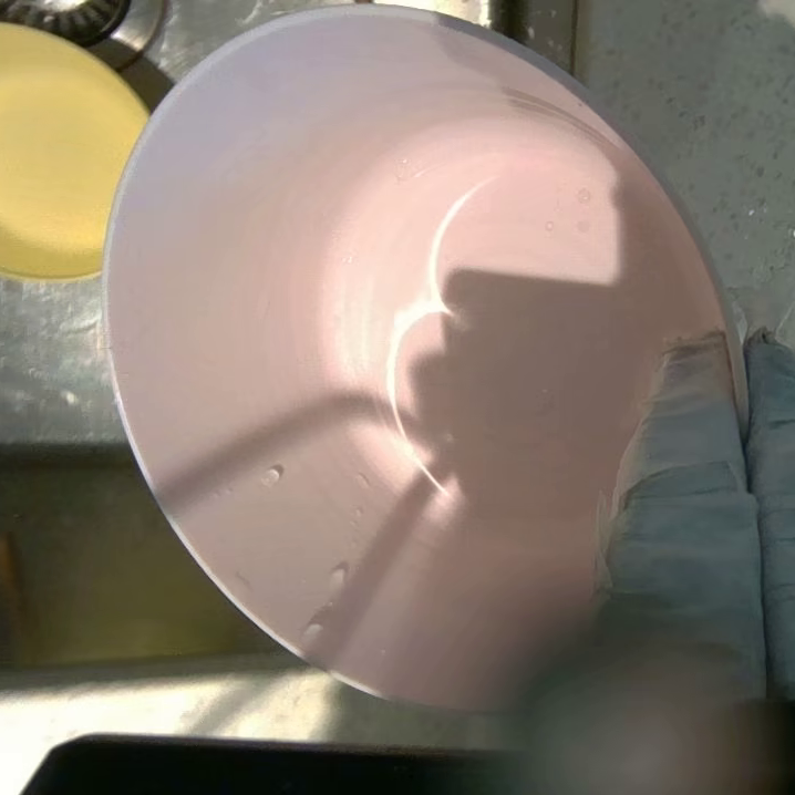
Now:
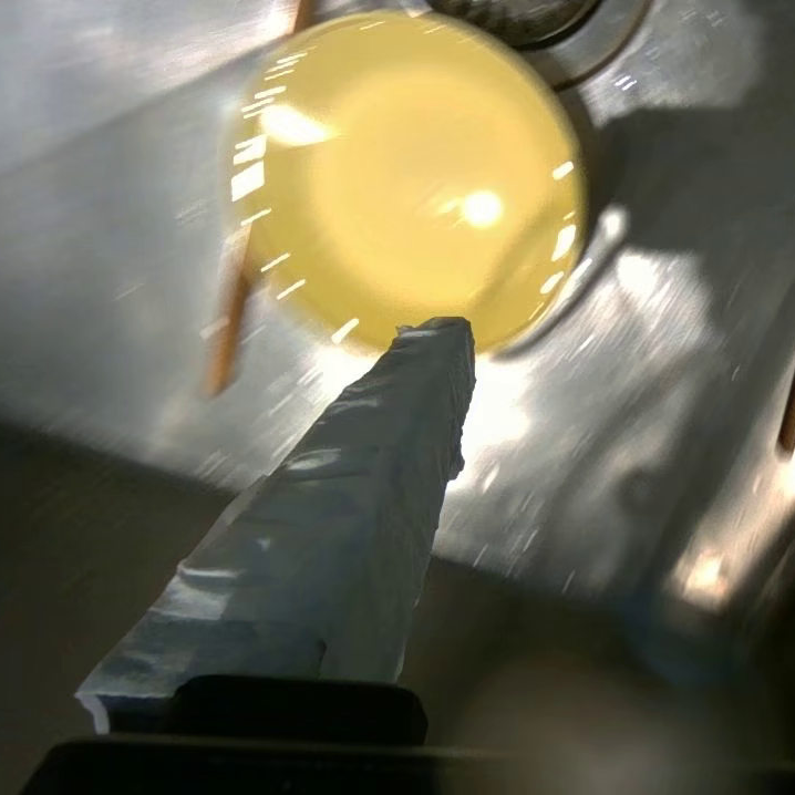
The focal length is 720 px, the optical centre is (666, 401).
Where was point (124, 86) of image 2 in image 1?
out of view
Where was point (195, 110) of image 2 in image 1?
out of view
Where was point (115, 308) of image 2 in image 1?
out of view
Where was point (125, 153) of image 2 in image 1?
out of view
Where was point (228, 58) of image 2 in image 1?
out of view
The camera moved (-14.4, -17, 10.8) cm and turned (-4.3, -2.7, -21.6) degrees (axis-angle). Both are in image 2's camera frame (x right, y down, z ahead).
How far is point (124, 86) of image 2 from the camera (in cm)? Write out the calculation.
In image 1: out of view, so can't triangulate
Depth by eye: about 26.1 cm
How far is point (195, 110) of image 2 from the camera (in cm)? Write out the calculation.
In image 1: out of view, so can't triangulate
Depth by eye: about 26.6 cm
